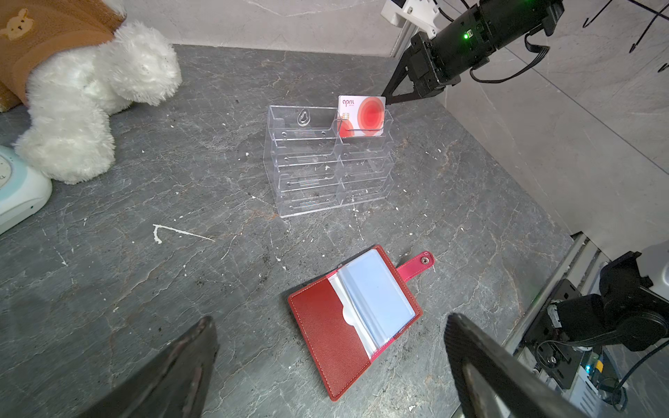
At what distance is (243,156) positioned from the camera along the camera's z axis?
366 mm

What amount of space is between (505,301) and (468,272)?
2.75 inches

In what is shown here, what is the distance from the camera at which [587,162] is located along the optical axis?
1.773 feet

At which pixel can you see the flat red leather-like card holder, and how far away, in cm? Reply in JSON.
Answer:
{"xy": [321, 326], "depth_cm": 26.4}

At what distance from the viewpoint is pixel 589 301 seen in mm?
346

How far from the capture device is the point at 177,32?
0.477 m

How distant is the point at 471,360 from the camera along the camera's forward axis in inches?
3.16

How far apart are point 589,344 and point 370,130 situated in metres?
0.444

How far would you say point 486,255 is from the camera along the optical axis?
42.4 centimetres

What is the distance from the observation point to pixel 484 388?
79 millimetres

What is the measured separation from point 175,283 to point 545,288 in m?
0.589

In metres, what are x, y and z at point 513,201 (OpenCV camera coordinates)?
(0.424, 0.008, 0.552)

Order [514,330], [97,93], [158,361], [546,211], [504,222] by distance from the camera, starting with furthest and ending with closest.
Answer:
[546,211] > [504,222] > [514,330] > [97,93] > [158,361]

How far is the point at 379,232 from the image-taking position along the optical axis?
1.230ft

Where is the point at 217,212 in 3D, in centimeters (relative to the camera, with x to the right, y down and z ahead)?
(-15.1, 1.7, 30.5)

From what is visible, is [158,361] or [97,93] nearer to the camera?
[158,361]

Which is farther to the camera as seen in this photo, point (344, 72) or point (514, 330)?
point (344, 72)

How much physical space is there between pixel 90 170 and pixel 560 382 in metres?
0.641
